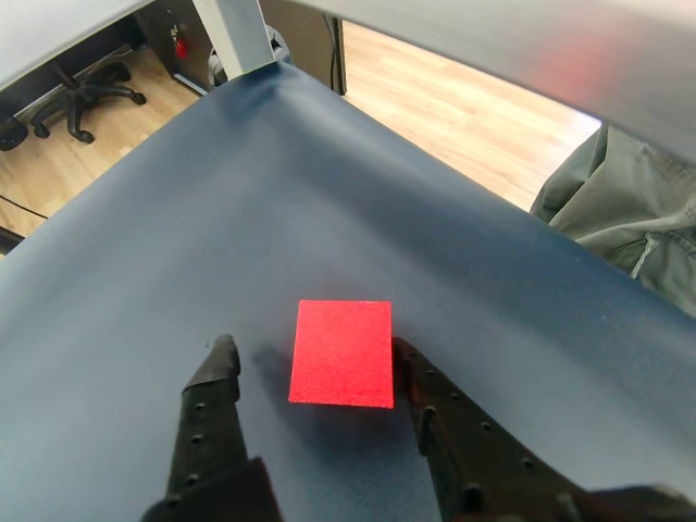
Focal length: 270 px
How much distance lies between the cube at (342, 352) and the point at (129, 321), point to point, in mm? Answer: About 131mm apart.
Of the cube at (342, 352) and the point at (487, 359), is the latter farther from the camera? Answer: Yep.
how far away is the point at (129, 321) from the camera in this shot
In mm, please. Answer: About 157mm.
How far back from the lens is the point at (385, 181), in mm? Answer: Depth: 180mm.
